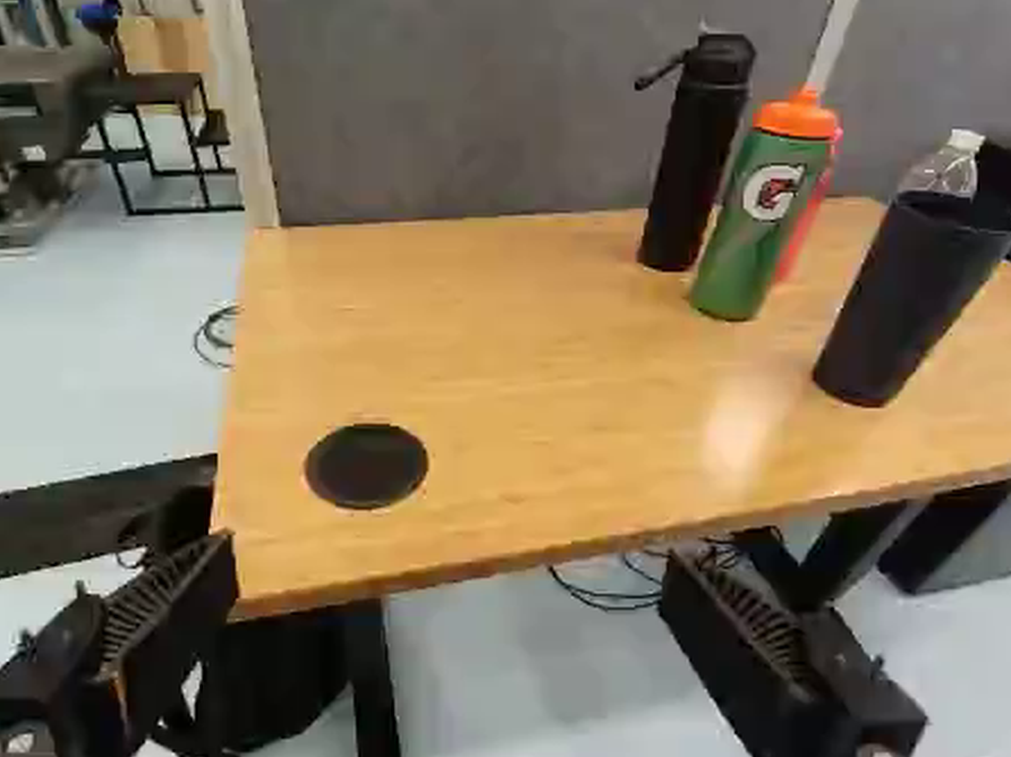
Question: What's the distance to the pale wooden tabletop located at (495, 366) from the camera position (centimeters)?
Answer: It's roughly 52.7 centimeters from the lens.

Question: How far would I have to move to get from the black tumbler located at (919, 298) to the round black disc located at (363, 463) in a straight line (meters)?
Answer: About 0.455 meters, straight-line.

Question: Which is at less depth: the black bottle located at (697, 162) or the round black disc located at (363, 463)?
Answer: The nearer one is the round black disc.

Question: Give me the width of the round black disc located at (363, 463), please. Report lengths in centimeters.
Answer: Close to 9.3 centimeters.

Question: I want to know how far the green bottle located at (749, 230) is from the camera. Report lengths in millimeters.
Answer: Close to 546 millimeters.

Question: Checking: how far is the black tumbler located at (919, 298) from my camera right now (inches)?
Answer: Its depth is about 16.6 inches.

